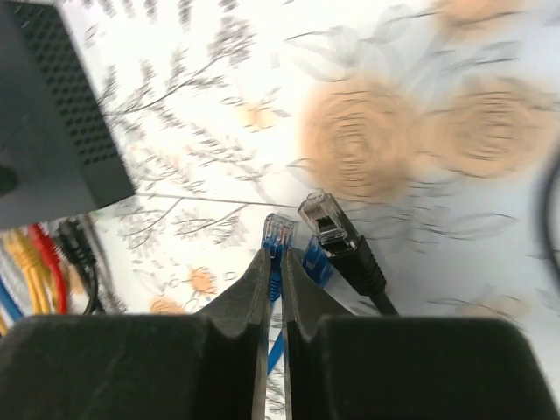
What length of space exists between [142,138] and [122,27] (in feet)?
0.164

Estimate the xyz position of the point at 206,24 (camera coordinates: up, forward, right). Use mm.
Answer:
(74, 133, -29)

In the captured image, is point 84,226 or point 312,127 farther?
point 84,226

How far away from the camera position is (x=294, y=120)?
5.17 inches

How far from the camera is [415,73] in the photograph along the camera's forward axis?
0.106m

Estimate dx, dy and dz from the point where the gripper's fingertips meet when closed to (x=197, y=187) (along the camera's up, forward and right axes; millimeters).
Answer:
(32, 19, -39)

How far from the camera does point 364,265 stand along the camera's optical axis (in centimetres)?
12.8

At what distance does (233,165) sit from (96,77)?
88 mm

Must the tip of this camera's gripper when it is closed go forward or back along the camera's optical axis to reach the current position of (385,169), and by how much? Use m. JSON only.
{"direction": "back", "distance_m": 0.027}

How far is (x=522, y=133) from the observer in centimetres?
9.9

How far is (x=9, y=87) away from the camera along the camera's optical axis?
0.166 meters

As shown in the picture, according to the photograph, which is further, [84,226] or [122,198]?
[84,226]

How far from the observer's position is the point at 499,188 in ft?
0.352

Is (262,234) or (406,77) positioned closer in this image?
(406,77)

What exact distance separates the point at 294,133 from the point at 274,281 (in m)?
0.065

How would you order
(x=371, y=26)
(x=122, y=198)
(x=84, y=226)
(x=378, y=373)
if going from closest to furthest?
1. (x=378, y=373)
2. (x=371, y=26)
3. (x=122, y=198)
4. (x=84, y=226)

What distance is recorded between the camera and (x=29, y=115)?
0.168 meters

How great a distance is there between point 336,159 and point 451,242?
1.99 inches

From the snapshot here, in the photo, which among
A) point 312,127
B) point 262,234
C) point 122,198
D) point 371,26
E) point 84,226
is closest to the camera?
point 371,26

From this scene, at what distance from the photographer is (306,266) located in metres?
0.153

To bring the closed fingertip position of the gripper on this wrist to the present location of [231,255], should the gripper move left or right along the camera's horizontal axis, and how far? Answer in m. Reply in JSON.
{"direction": "left", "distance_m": 0.023}

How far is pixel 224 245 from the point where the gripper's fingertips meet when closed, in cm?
3.7

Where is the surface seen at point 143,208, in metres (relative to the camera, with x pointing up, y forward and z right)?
(0.003, 0.194, -0.078)

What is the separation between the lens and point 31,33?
0.154 metres

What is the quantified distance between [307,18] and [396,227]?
8.0 cm

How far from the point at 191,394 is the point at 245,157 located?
122mm

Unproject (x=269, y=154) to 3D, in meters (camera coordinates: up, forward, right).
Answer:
(0.024, 0.142, -0.004)
